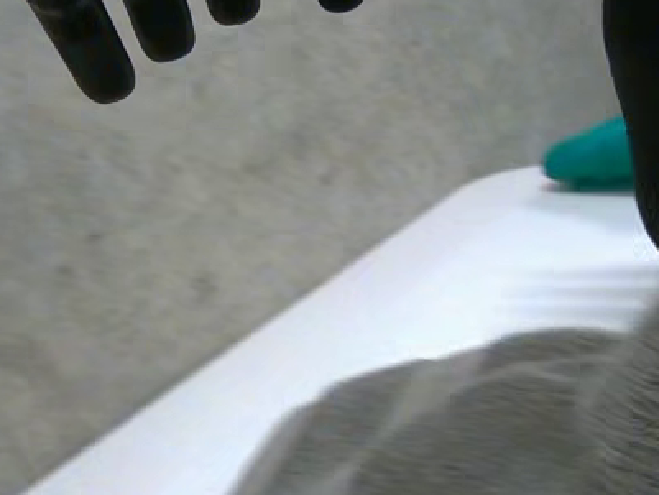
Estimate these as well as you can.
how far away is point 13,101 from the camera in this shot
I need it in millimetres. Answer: 582
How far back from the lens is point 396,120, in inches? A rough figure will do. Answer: 34
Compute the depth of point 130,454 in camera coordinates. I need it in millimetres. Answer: 542
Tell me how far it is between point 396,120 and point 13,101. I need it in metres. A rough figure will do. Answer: 0.46
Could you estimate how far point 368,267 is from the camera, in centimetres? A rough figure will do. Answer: 75
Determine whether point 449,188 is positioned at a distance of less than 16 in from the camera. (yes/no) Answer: no
